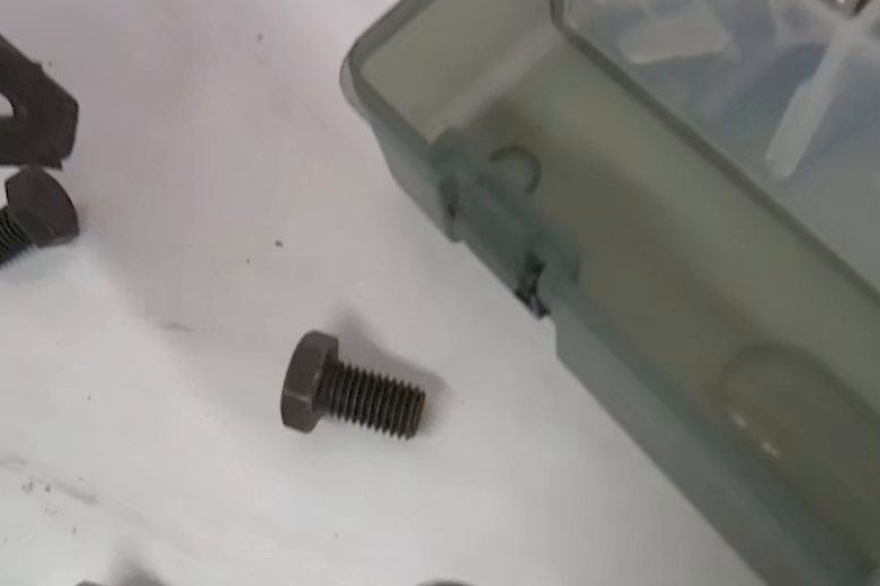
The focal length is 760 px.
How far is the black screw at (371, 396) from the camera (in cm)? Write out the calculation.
Actual size ≈ 3.5 cm
Endpoints: (285, 375), (423, 409)
Size in pixels = sqrt((423 - 285)^2 + (409 - 375)^2) = 142 px
Distance from the camera = focal length * actual size / size in pixels = 760 * 3.5 / 142 = 18.7 cm
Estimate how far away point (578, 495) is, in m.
0.18
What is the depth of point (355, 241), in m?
0.21
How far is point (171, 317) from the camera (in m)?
0.23
